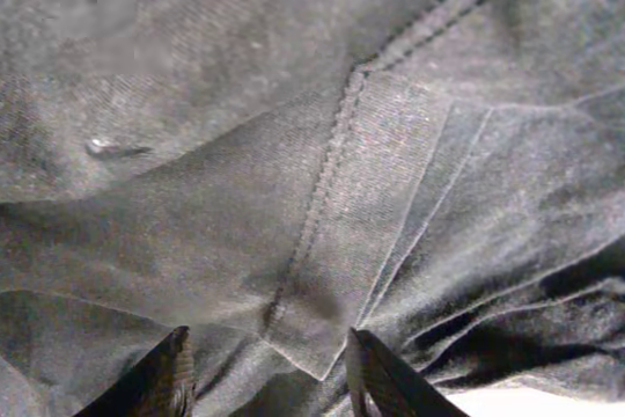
sideways move needed to align with the garment at (271, 173)? Tell me briefly.
=> My estimate is 0.2 centimetres left.
Quick one: depth of the garment at (271, 173)? Tell me briefly.
=> Approximately 9.8 centimetres.
